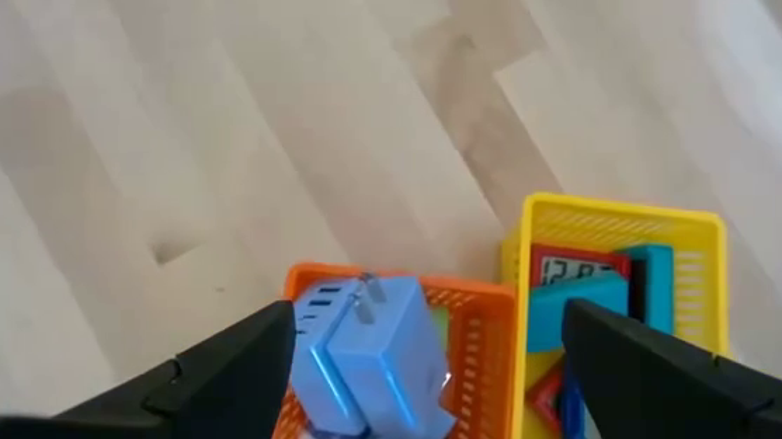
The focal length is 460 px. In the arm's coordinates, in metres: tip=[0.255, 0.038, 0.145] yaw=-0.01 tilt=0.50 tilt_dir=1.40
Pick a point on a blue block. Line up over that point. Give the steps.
Blue block: at (372, 361)
Spot straight below the gripper: (400, 315)
Error right in the image ≈ -0.011 m
Error up in the image ≈ -0.017 m
Image right, in the arm's axes = (cos(yaw), sin(yaw)) = (cos(-0.01), sin(-0.01)) = (1.000, -0.010)
Image up, in the arm's axes = (-sin(yaw), cos(yaw)) = (0.010, 1.000)
Move = error right × image right + error up × image up = -0.011 × (1.000, -0.010) + (-0.017) × (0.010, 1.000) = (-0.011, -0.017) m
Goal = tip + move = (0.255, 0.038) + (-0.011, -0.017) = (0.244, 0.021) m
Length of the move = √((-0.011)² + (-0.017)²) = 0.02025 m
Already lined up (within 0.02 m)? 0.02025 ≥ 0.02, so no
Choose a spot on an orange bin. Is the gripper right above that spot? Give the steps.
Orange bin: at (485, 361)
Spot straight below the gripper: (400, 315)
Error right in the image ≈ 0.051 m
Error up in the image ≈ -0.024 m
Image right, in the arm's axes = (cos(yaw), sin(yaw)) = (cos(-0.01), sin(-0.01)) = (1.000, -0.010)
Image up, in the arm's axes = (-sin(yaw), cos(yaw)) = (0.010, 1.000)
Move = error right × image right + error up × image up = 0.051 × (1.000, -0.010) + (-0.024) × (0.010, 1.000) = (0.051, -0.025) m
Goal = tip + move = (0.255, 0.038) + (0.051, -0.025) = (0.306, 0.013) m
Length of the move = √(0.051² + (-0.025)²) = 0.057 m
Lined up (within 0.02 m)? 0.057 ≥ 0.02, so no
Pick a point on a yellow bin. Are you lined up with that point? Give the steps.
Yellow bin: at (695, 279)
Spot straight below the gripper: (400, 315)
Error right in the image ≈ 0.167 m
Error up in the image ≈ 0.019 m
Image right, in the arm's axes = (cos(yaw), sin(yaw)) = (cos(-0.01), sin(-0.01)) = (1.000, -0.010)
Image up, in the arm's axes = (-sin(yaw), cos(yaw)) = (0.010, 1.000)
Move = error right × image right + error up × image up = 0.167 × (1.000, -0.010) + 0.019 × (0.010, 1.000) = (0.167, 0.017) m
Goal = tip + move = (0.255, 0.038) + (0.167, 0.017) = (0.422, 0.055) m
Length of the move = √(0.167² + 0.017²) = 0.168 m
Lined up (within 0.02 m)? 0.168 ≥ 0.02, so no
